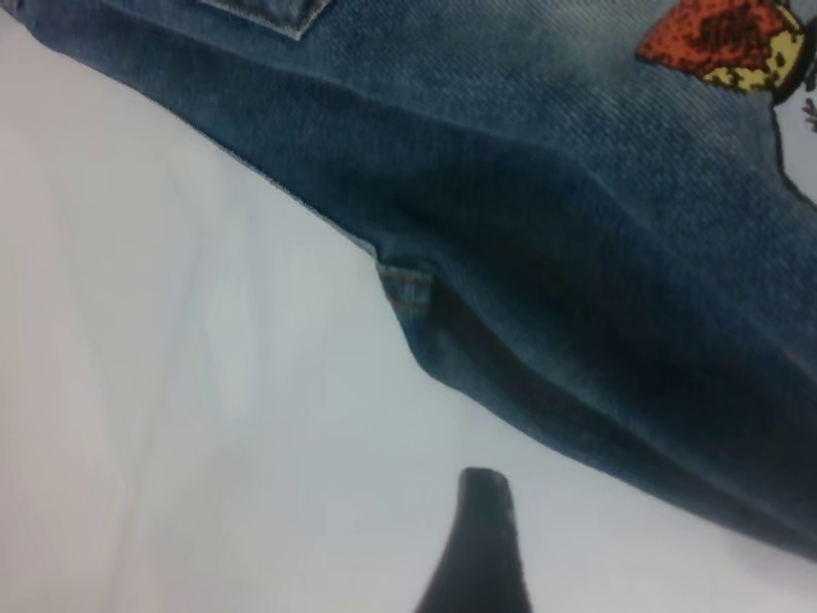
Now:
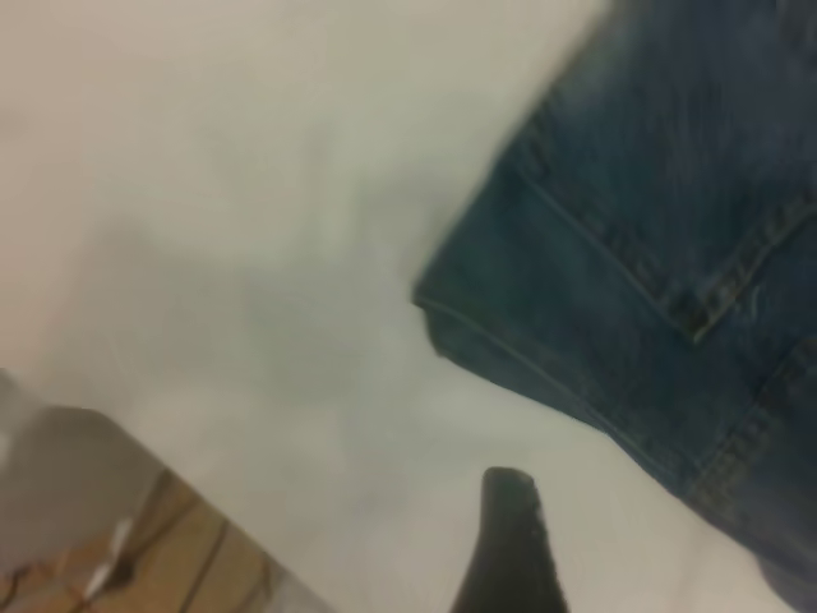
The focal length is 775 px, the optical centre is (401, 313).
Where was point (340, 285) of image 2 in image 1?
[92, 377]
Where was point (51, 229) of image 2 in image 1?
out of view
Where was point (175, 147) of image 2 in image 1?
out of view
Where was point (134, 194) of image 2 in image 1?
out of view
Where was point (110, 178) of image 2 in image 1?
out of view
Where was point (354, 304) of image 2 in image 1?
[107, 402]
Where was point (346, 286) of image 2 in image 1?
[97, 379]
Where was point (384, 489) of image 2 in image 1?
out of view
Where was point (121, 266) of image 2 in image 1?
out of view
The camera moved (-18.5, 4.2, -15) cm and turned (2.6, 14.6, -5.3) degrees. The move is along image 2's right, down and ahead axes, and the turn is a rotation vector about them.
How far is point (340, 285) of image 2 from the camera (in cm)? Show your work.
In image 1: (92, 377)
Lens distortion: small
With the camera's turn undone = (92, 377) rotated by (-2.6, -14.6, 5.3) degrees = (-178, 382)
Shift in x = -178 − 340 = -518 px
Pixels from centre = -178 − 401 = -579 px
Depth = (focal length × move right − pixels from centre × move ahead) / shift = (775 × (-18.5) − (-579) × (-15)) / (-518) = (-14337.5 − 8685) / (-518) = -23022.5 / (-518) = 44.4 cm
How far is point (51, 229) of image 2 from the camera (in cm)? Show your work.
In image 1: out of view, so can't triangulate
Depth ≈ 52.3 cm
